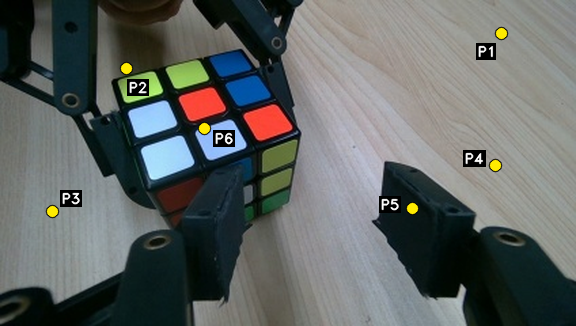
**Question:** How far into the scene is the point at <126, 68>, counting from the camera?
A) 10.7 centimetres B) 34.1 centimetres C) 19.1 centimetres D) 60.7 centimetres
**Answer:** C) 19.1 centimetres

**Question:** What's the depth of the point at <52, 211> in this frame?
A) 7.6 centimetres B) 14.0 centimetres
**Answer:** B) 14.0 centimetres

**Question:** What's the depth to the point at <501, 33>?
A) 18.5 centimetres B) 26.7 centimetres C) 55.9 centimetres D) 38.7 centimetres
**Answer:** B) 26.7 centimetres

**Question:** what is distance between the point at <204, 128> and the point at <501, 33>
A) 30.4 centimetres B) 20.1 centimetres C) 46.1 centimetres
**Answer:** A) 30.4 centimetres

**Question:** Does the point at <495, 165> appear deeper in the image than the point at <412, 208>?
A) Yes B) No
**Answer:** A) Yes

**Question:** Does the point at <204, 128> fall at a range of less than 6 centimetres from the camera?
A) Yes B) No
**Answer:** B) No

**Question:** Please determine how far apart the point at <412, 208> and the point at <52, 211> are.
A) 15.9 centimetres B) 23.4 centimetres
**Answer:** A) 15.9 centimetres

